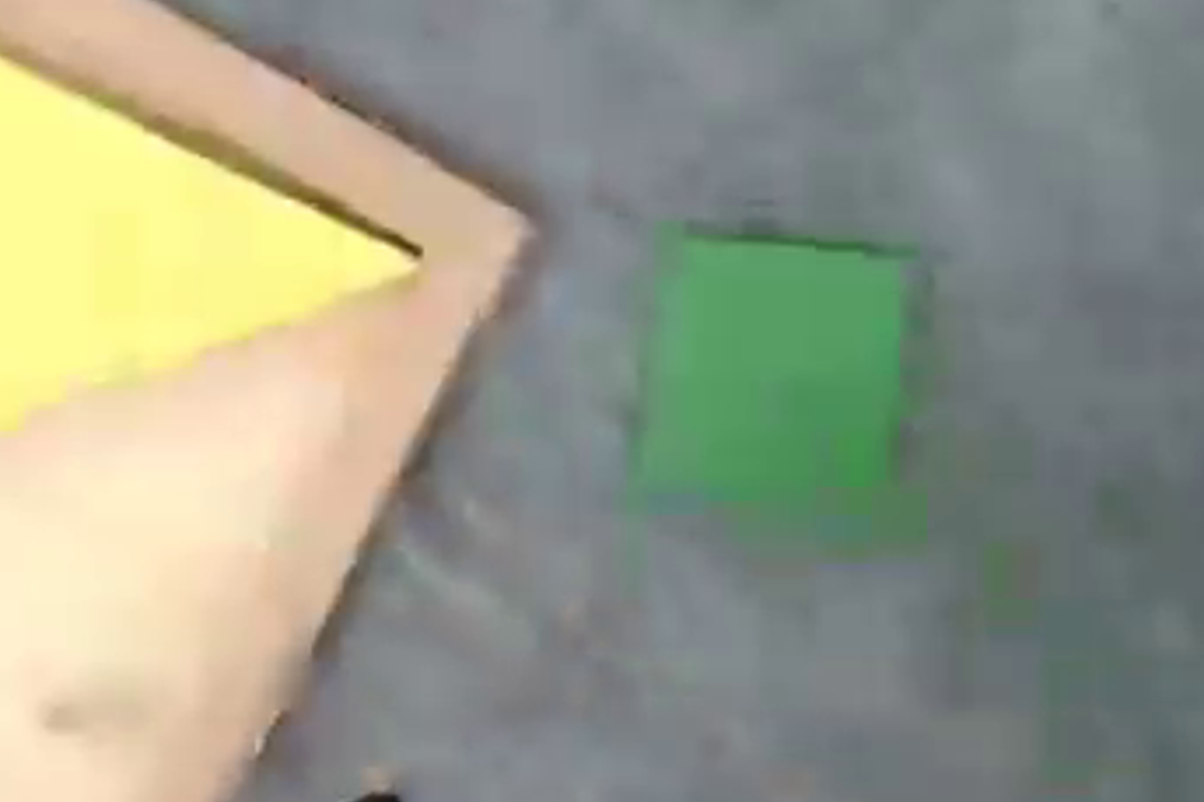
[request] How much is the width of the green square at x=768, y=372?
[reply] 4.0cm
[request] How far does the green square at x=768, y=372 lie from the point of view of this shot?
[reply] 22.5cm
